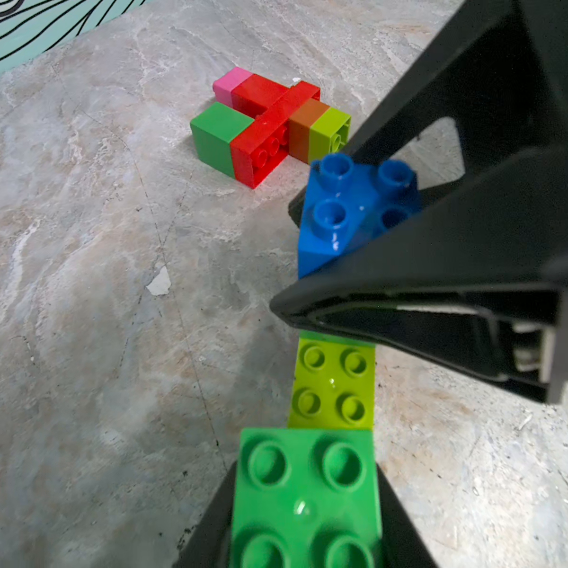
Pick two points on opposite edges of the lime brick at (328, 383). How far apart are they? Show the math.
Real size ≈ 2.7 cm
Opposite edges: (295, 379), (375, 390)
Size in pixels = sqrt((375 - 295)^2 + (390 - 379)^2) = 81 px
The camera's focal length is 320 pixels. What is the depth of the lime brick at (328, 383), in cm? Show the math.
Distance = focal length * real size / size in pixels = 320 * 2.7 / 81 = 10.7 cm
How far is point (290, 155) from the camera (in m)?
0.270
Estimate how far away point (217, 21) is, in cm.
38.6
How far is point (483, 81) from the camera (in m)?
0.079
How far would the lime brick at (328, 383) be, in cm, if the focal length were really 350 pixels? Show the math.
Distance = focal length * real size / size in pixels = 350 * 2.7 / 81 = 11.7 cm
